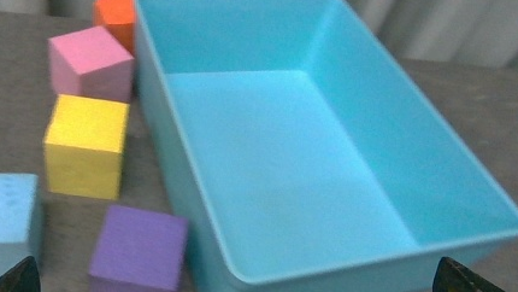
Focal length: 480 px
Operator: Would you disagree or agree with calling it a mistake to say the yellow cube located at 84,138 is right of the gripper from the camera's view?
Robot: Agree.
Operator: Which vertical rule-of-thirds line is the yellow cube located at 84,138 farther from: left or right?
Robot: Right.
